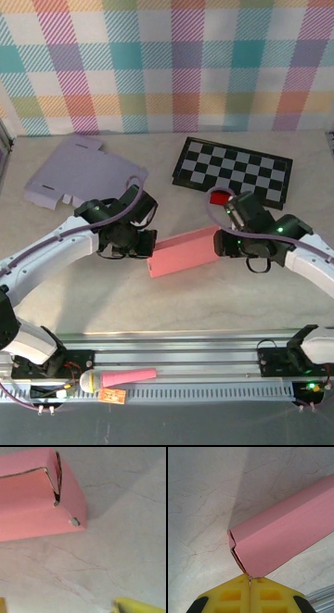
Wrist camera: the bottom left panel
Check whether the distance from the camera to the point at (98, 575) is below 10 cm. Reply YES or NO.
NO
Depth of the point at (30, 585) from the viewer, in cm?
25.2 cm
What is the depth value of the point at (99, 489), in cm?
24.4 cm
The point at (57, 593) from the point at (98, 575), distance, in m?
0.046 m
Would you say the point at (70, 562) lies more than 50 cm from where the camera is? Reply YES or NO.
NO
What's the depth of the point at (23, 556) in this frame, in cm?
25.2 cm
